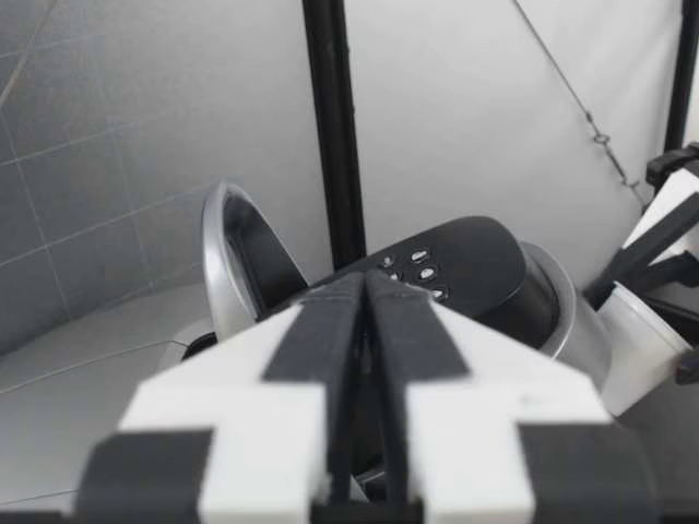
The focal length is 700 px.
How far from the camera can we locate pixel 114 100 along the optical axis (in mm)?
372

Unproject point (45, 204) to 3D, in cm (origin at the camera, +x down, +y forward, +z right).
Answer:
(-2.8, 36.3, -17.0)

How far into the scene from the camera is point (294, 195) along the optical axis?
483mm

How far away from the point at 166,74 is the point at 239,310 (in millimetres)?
214

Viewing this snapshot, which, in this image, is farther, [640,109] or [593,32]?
[640,109]

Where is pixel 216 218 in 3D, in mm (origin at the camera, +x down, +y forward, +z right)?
(-14, 243, -54)

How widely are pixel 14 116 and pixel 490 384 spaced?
338mm

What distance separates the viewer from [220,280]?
8.90 inches

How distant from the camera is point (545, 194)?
725 millimetres

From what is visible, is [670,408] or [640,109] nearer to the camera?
[670,408]

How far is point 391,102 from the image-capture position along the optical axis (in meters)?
0.516

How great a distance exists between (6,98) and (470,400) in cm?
33.8

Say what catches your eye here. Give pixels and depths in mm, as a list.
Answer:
- black frame post (333, 131): 475 mm

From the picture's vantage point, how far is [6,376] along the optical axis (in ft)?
1.080

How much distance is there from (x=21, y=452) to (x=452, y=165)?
1.345ft

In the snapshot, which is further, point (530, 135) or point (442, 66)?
point (530, 135)

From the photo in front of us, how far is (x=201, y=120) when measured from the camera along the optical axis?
414 mm

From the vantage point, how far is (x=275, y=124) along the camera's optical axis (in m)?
0.454
